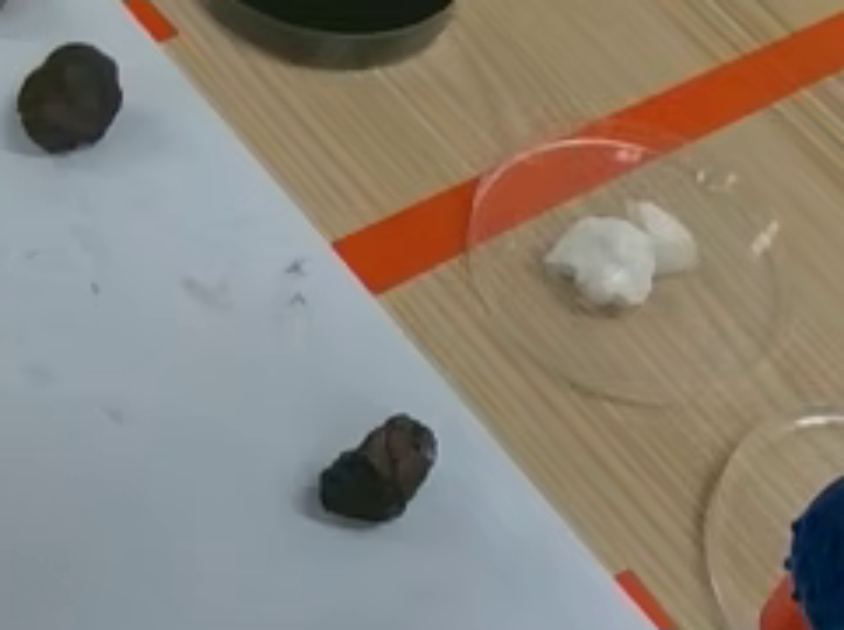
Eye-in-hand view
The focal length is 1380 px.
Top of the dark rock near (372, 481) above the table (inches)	0.8
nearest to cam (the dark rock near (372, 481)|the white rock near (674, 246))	dark rock
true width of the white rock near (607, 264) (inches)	1.1
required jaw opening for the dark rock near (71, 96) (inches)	1.1
